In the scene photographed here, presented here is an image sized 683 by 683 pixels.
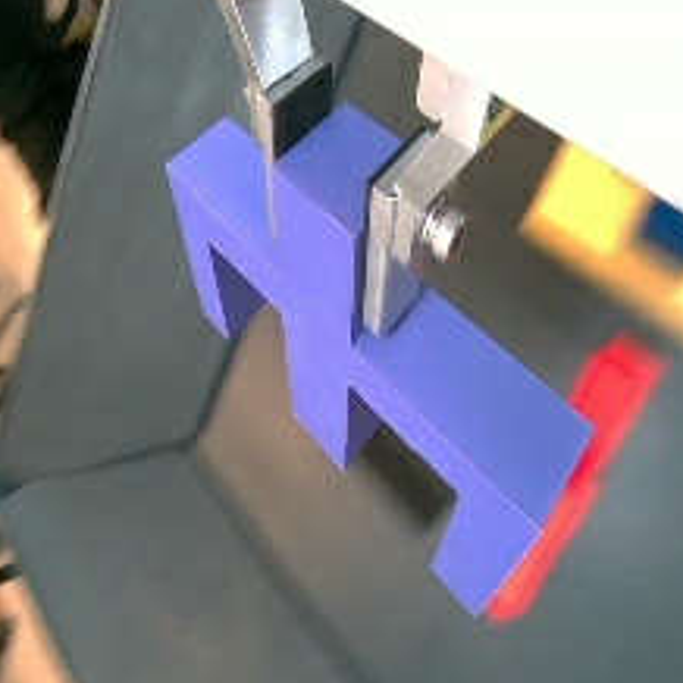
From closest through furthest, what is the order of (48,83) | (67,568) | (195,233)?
(195,233) < (67,568) < (48,83)

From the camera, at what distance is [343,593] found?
18.91 inches

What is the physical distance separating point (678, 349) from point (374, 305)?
0.319m

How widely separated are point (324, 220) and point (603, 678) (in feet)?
1.258

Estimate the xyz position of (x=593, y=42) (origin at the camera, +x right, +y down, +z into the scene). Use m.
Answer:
(0.033, -0.029, 0.066)

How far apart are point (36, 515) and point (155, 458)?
0.138 metres

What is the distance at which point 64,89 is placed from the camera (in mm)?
787

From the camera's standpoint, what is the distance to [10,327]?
2262mm

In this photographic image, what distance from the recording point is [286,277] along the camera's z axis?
15.4 cm

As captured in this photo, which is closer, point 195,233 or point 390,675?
point 195,233

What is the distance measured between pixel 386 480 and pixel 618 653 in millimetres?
203

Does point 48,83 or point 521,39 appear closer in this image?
point 521,39

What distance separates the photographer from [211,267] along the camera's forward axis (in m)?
0.199

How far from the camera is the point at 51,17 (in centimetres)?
71.5

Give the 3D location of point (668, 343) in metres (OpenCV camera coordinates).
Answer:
(0.233, 0.001, 0.359)

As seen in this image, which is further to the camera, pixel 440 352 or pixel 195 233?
pixel 195 233

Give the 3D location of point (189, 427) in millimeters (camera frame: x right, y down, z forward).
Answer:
(-179, 76, 565)

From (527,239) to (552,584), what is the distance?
0.208 metres

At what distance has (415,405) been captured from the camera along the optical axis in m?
0.138

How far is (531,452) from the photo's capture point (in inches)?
5.21

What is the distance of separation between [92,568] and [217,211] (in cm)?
45.9

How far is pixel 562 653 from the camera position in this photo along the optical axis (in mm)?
385

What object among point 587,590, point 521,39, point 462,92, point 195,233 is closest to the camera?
point 521,39
